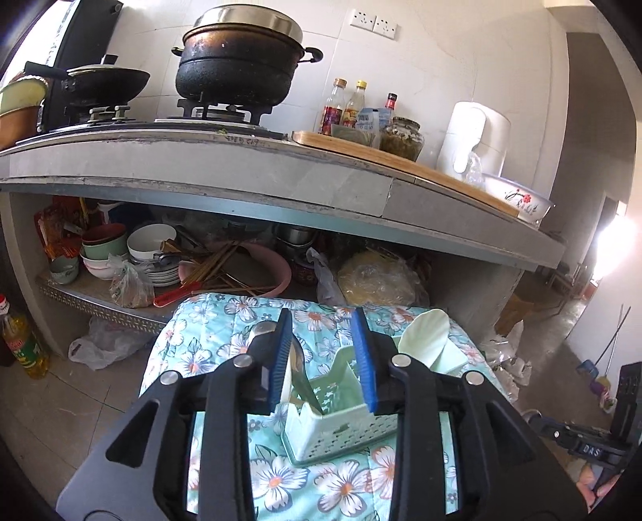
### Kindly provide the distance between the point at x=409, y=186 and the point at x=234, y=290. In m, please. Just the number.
0.409

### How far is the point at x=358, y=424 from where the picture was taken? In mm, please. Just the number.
178

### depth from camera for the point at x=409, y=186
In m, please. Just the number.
0.311

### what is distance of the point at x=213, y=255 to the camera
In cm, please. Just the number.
57.8

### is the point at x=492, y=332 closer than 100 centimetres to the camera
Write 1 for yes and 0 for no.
1

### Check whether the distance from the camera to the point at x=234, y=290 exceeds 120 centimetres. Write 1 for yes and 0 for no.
0

